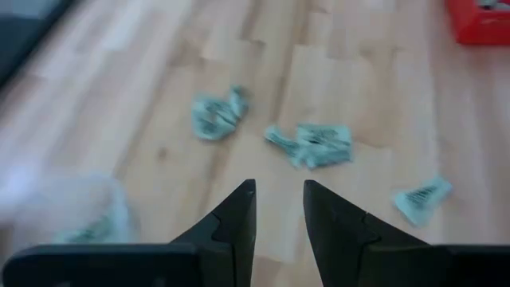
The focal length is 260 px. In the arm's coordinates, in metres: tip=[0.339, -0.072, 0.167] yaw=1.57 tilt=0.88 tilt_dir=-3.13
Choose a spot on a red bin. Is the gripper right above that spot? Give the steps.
Red bin: at (480, 25)
Where the gripper would land: (272, 250)
Offset right in the picture ≈ 0.257 m
Offset up in the picture ≈ 0.242 m
Picture right, in the arm's axes = (cos(yaw), sin(yaw)) = (cos(1.57), sin(1.57)) = (0.001, 1.000)
Picture up, in the arm's axes = (-sin(yaw), cos(yaw)) = (-1.000, 0.001)
Move = offset right × picture right + offset up × picture up = 0.257 × (0.001, 1.000) + 0.242 × (-1.000, 0.001) = (-0.242, 0.257) m
Target = tip + move = (0.339, -0.072) + (-0.242, 0.257) = (0.097, 0.185) m
Distance to move = √((-0.242)² + 0.257²) = 0.353 m
Lined up (within 0.02 m)? 0.353 ≥ 0.02, so no
